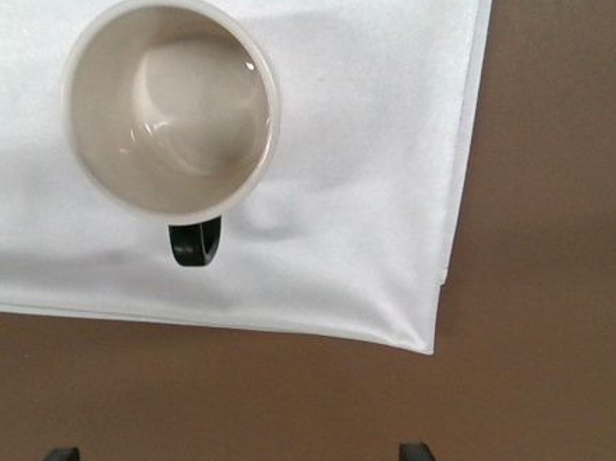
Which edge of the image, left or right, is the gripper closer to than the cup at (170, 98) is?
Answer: Right
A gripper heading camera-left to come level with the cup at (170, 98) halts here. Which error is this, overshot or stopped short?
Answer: Stopped short
